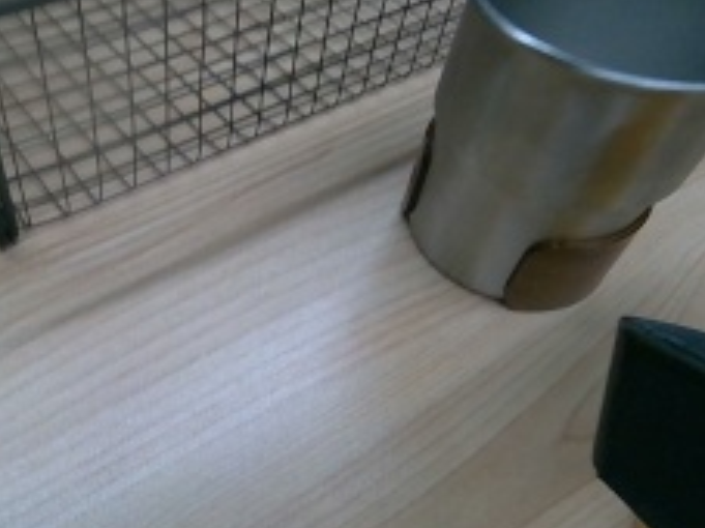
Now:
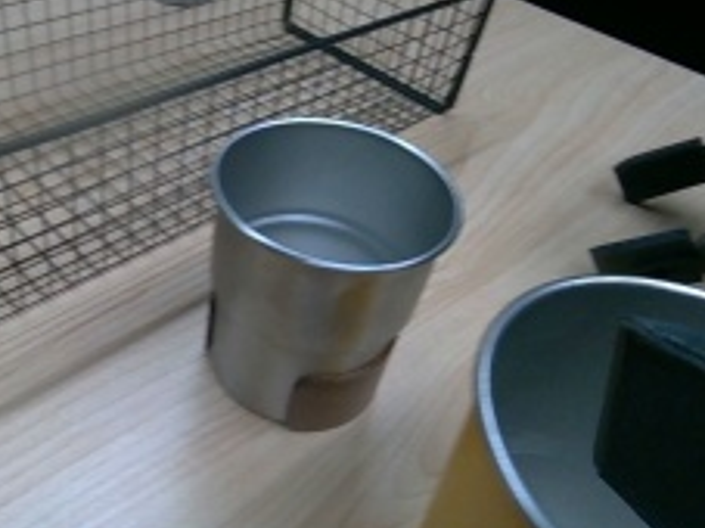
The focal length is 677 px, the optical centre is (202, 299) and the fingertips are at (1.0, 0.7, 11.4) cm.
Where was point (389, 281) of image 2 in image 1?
[685, 113]
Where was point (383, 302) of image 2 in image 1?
[669, 144]
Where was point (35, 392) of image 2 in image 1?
[215, 250]
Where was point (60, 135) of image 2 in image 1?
out of view
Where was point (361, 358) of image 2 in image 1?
[616, 222]
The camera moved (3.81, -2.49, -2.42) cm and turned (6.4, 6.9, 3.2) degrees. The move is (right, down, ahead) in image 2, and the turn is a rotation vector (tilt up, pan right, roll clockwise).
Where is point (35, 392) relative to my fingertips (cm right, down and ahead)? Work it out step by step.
In image 1: (215, 250)
Lens distortion: small
With the camera's turn undone = (215, 250) rotated by (-6.4, -6.9, -3.2) degrees = (133, 327)
Shift in x = 133 - 35 = 98 px
Pixels from centre = 133 - 202 = -69 px
Depth = (focal length × move right - pixels from centre × move ahead) / shift = (677 × 3.81 - (-69) × (-2.42)) / 98 = (2579.37 - 166.98) / 98 = 2412.39 / 98 = 24.6 cm
Right of the camera = (x - centre x) × depth / focal length = (35 - 202) × 24.6 / 677 = -6.1 cm
Down from the camera = (y - centre y) × depth / focal length = (392 - 299) × 24.6 / 677 = 3.4 cm
Offset = (right, down, depth) - fingertips = (-6.1, 3.4, 24.6) - (1.0, 0.7, 11.4) = (-7.1, 2.7, 13.2) cm
Would the fingertips close on that exact spot? no
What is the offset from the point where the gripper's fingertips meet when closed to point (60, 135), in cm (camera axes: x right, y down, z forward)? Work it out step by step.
In image 1: out of view, so can't triangulate
Depth ≈ 22.5 cm
Right of the camera = (x - centre x) × depth / focal length = (60 - 202) × 22.5 / 677 = -4.7 cm
Down from the camera = (y - centre y) × depth / focal length = (135 - 299) × 22.5 / 677 = -5.5 cm
Offset = (right, down, depth) - fingertips = (-4.7, -5.5, 22.5) - (1.0, 0.7, 11.4) = (-5.7, -6.2, 11.1) cm
Would the fingertips close on that exact spot? no
